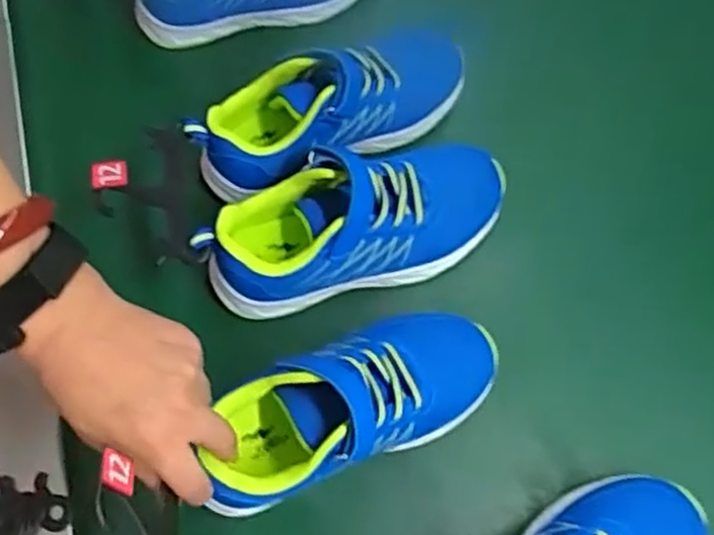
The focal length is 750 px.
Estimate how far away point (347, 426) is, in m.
0.419
